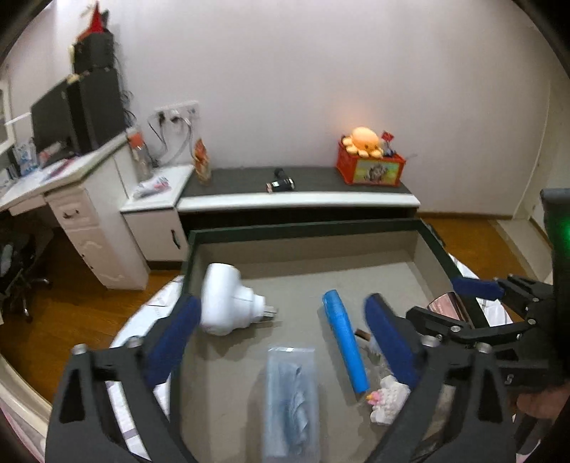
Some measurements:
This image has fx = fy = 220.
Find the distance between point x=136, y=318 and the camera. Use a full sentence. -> The estimated depth of point x=136, y=318 from the camera is 19.7 cm.
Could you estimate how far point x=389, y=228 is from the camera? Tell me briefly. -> Point x=389, y=228 appears at a camera distance of 24.8 cm.
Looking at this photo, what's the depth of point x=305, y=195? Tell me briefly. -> The scene depth at point x=305, y=195 is 94.9 cm.
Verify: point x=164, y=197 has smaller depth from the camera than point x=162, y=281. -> yes
